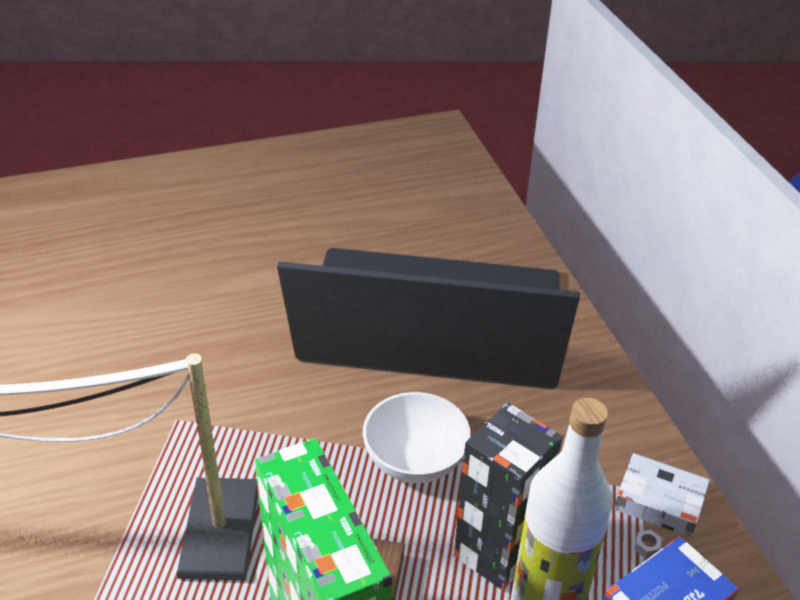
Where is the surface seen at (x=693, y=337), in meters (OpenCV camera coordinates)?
(0.432, 0.055, 1.487)

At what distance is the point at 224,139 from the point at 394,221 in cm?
181.5

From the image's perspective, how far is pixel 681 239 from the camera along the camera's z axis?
1.467 meters

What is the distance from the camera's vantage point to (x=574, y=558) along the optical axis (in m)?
0.934

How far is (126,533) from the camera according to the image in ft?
3.641

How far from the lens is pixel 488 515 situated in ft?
3.313

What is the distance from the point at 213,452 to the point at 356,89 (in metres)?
2.619

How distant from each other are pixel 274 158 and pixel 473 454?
2.764 ft

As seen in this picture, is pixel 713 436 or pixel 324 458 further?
pixel 713 436

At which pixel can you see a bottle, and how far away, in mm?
(566,515), 900 mm

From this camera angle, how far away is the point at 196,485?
44.98 inches

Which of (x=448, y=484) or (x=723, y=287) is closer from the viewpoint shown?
(x=448, y=484)

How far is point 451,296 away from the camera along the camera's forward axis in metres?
1.140

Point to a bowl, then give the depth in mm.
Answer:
(416,436), 1217 mm

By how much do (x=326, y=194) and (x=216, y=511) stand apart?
65.4 centimetres

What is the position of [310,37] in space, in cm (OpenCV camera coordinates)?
(-31.6, -92.8, 356.8)

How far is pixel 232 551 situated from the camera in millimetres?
1078

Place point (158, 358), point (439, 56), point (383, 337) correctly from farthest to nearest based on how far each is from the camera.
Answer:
point (439, 56) > point (158, 358) > point (383, 337)

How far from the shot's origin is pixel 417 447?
1.206 meters
